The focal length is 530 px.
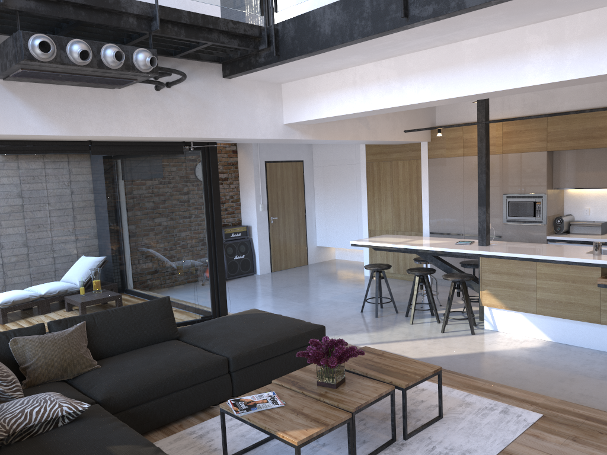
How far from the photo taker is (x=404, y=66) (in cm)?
476

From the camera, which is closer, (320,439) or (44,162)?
(320,439)

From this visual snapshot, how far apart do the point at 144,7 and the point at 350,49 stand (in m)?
1.67

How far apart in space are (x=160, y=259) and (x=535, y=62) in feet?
13.5

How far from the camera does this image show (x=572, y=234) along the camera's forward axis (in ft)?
23.2

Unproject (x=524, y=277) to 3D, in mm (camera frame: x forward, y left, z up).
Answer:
(5475, -2306, -437)

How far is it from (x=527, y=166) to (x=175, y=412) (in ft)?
18.6

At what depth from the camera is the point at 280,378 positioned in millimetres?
3332

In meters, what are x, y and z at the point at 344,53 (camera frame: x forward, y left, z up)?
(4.56, -0.35, 1.58)

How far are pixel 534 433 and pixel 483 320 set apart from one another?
3.15m

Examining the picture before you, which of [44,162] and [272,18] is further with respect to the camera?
[44,162]

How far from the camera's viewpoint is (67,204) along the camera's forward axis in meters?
5.36

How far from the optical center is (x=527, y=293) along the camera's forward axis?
548 centimetres

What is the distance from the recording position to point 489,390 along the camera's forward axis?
384cm

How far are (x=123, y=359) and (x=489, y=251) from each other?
3.92 m

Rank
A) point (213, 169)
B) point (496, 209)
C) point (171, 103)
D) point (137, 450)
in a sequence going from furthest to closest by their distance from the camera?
point (496, 209) → point (213, 169) → point (171, 103) → point (137, 450)

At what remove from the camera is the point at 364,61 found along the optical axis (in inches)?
196

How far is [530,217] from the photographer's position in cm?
712

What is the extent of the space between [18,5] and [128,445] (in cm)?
288

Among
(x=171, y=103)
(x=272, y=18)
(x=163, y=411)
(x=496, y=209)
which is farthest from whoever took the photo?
(x=496, y=209)

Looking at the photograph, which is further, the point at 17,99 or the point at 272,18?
the point at 272,18

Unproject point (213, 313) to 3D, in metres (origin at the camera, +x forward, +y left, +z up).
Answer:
(6.14, 1.06, -0.91)

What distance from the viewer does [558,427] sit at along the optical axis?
3261 mm
